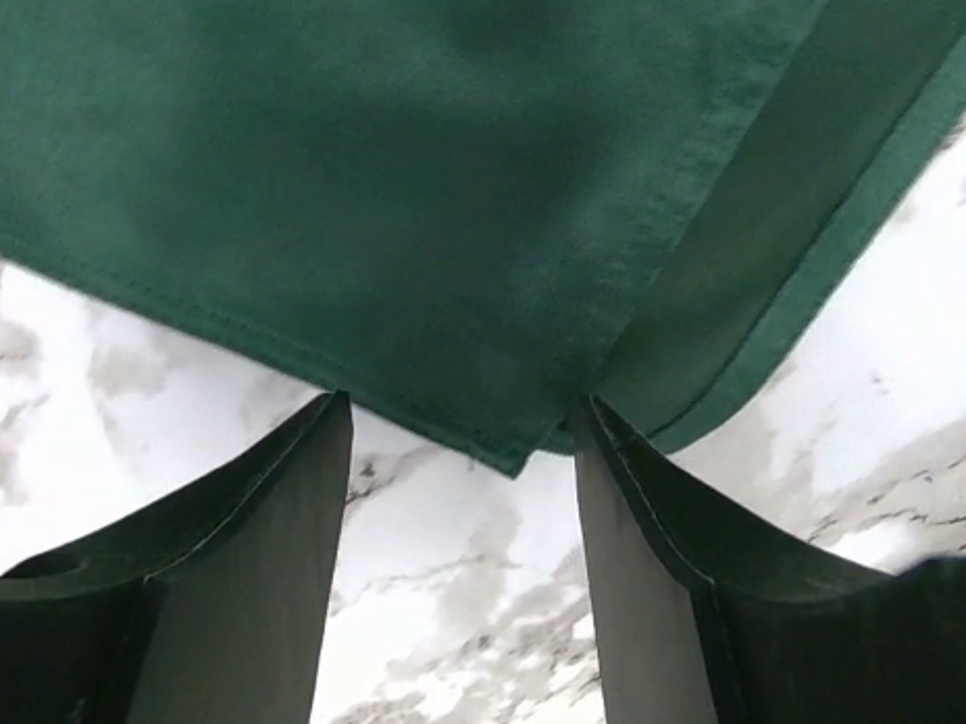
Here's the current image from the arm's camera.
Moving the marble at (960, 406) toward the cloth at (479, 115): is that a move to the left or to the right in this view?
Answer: Left.
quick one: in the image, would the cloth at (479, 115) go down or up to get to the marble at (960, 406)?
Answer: Down.
